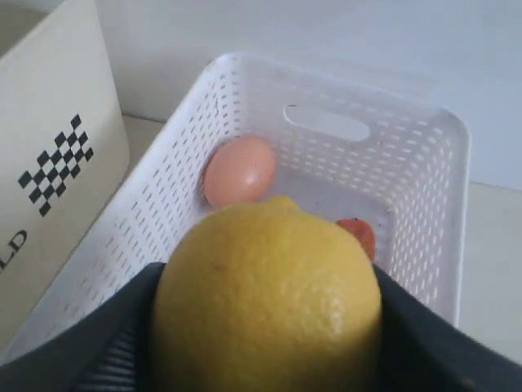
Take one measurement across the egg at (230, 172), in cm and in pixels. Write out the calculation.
True size ~ 5.2 cm
Edge pixels: (202, 178), (276, 163)
Apparent size = sqrt((276 - 202)**2 + (178 - 163)**2) = 76 px
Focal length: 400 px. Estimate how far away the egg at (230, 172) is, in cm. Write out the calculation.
Depth = focal length * true size / apparent size = 400 * 5.2 / 76 = 27.4 cm
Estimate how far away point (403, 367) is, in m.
0.082
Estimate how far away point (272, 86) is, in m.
0.243
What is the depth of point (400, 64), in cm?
23.4
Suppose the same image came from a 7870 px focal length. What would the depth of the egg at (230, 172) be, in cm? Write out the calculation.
Depth = focal length * true size / apparent size = 7870 * 5.2 / 76 = 538.5 cm
